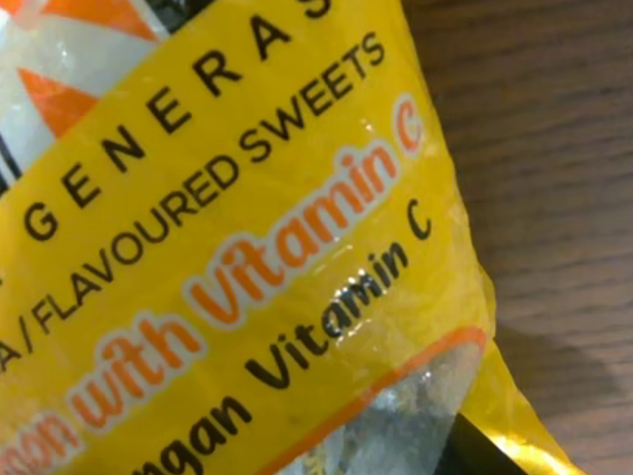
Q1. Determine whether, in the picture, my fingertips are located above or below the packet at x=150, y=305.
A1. Below

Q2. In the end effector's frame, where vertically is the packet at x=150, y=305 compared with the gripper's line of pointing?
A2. Up by 4.3 cm

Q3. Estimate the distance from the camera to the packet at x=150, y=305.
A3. 5.4 cm

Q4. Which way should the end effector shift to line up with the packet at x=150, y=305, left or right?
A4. Left

